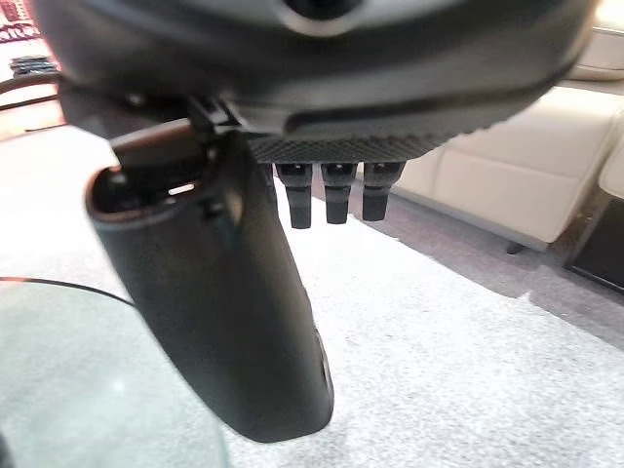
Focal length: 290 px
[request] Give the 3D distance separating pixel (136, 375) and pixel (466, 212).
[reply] roughly 80.6cm
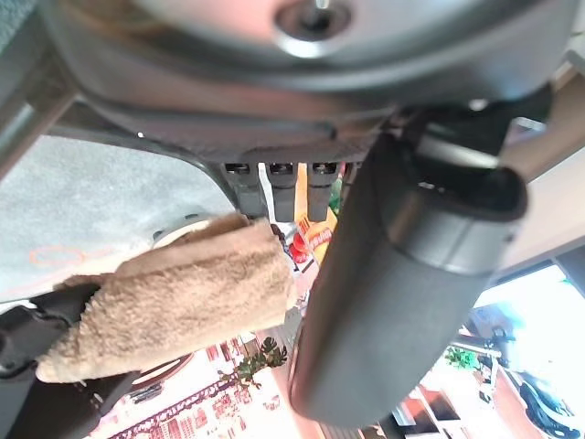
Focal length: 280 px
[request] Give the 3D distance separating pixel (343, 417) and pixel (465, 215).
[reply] roughly 7.5cm
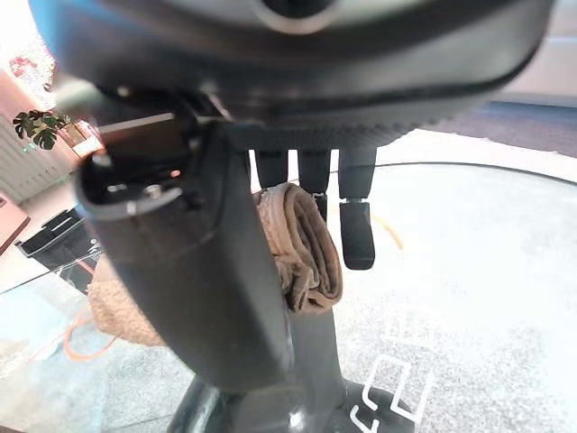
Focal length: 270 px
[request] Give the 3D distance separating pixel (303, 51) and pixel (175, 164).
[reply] roughly 3.3cm
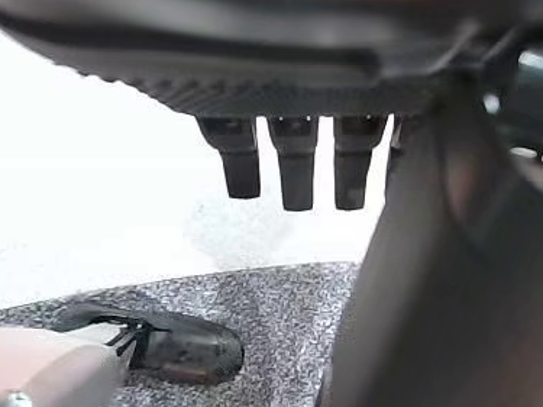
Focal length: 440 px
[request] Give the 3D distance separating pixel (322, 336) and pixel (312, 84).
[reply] roughly 49.6cm
